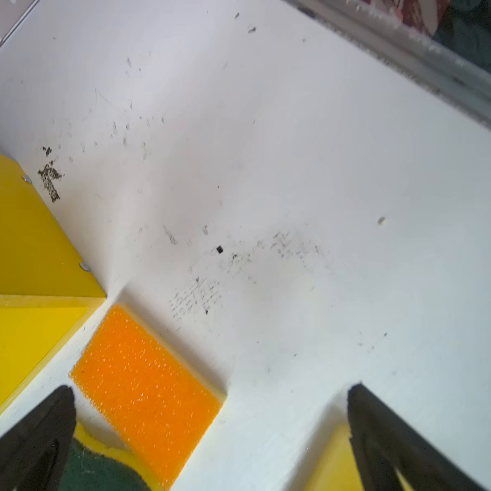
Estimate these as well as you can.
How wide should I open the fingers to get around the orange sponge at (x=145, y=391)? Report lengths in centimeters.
6.9 cm.

